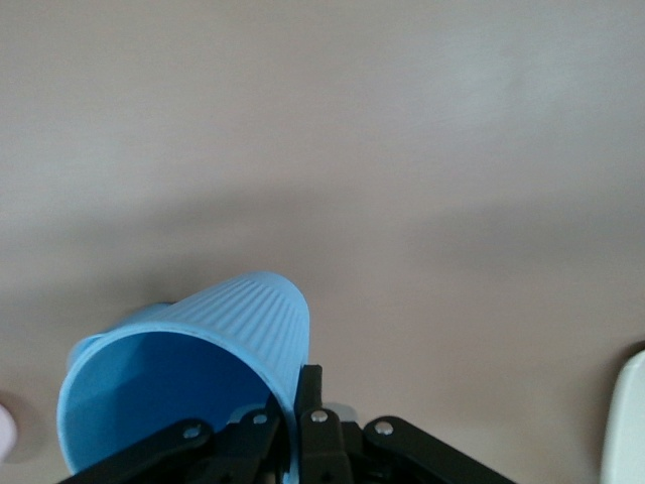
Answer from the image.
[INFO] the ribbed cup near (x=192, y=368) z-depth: 7.5 inches
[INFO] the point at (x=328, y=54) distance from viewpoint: 15.4 inches
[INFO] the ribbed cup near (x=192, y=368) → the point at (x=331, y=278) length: 10.7 inches
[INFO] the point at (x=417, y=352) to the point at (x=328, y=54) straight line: 13.7 inches
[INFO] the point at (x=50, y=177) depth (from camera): 17.6 inches
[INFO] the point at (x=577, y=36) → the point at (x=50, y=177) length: 22.7 inches
